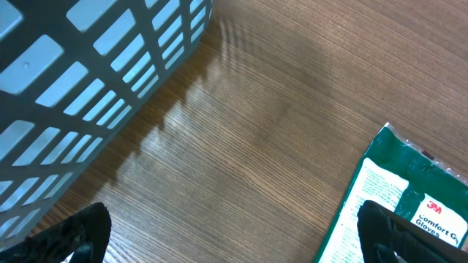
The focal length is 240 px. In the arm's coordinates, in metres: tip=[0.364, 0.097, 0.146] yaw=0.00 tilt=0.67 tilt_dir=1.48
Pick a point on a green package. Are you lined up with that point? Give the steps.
Green package: at (402, 179)
Spot straight below the gripper: (223, 195)
Gap right in the image ≈ 0.195 m
Gap up in the image ≈ 0.019 m
Image right, in the arm's axes = (cos(yaw), sin(yaw)) = (cos(0.00), sin(0.00)) = (1.000, 0.000)
Image up, in the arm's axes = (-sin(yaw), cos(yaw)) = (0.000, 1.000)
Move = gap right * image right + gap up * image up = 0.195 * (1.000, 0.000) + 0.019 * (0.000, 1.000) = (0.195, 0.019) m
Target = tip + move = (0.364, 0.097) + (0.195, 0.019) = (0.559, 0.116) m
Distance to move = sqrt(0.195^2 + 0.019^2) = 0.196 m
Lined up (within 0.02 m)? 0.196 >= 0.02, so no
